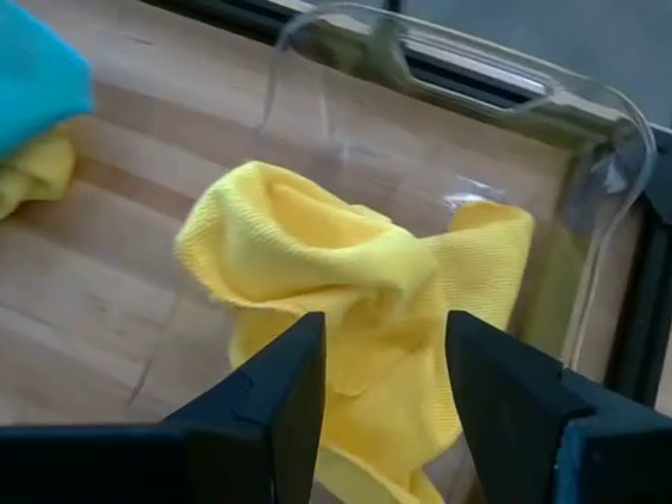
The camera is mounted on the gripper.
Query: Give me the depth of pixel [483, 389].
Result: 8.3 cm
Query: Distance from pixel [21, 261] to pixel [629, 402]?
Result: 32.8 cm
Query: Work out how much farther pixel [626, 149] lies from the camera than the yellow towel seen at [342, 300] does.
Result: 9.0 cm
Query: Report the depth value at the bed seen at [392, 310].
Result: The camera can't see the bed from here.
